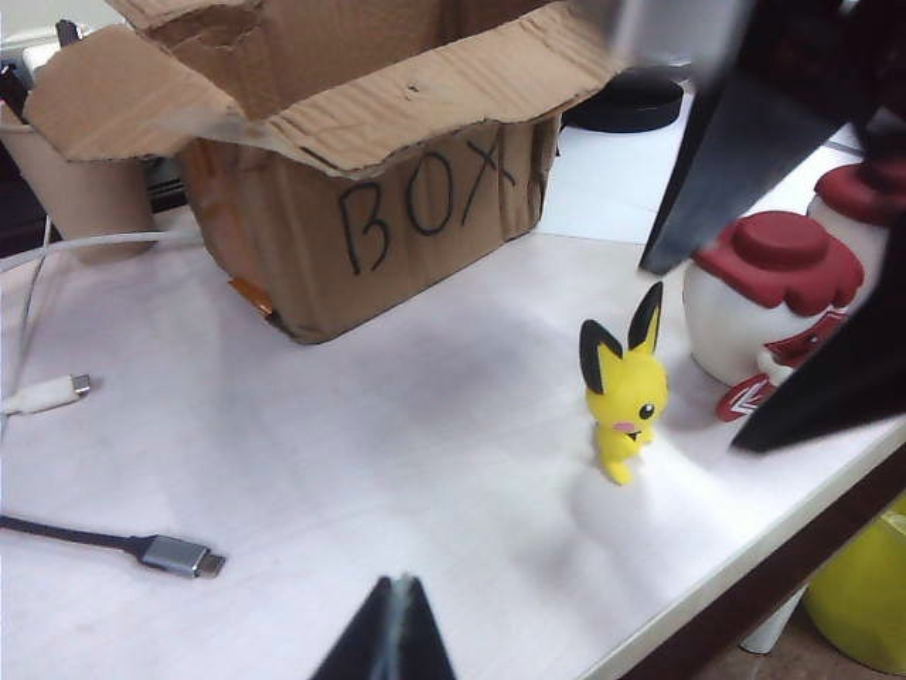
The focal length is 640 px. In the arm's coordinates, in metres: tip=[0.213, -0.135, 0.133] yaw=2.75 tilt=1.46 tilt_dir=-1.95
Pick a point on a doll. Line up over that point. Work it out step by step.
Doll: pixel (624, 386)
Where the gripper would land: below the picture
Error right in the picture ≈ 0.062 m
Error up in the picture ≈ 0.125 m
Picture right, in the arm's axes = (cos(yaw), sin(yaw)) = (cos(2.75), sin(2.75)) = (-0.924, 0.382)
Picture up, in the arm's axes = (-sin(yaw), cos(yaw)) = (-0.382, -0.924)
Move = error right × picture right + error up × picture up = 0.062 × (-0.924, 0.382) + 0.125 × (-0.382, -0.924) = (-0.105, -0.092) m
Target = tip + move = (0.213, -0.135) + (-0.105, -0.092) = (0.108, -0.227) m
Length of the move = √((-0.105)² + (-0.092)²) = 0.140 m
Lined up to begin with (within 0.02 m)? 0.140 ≥ 0.02, so no
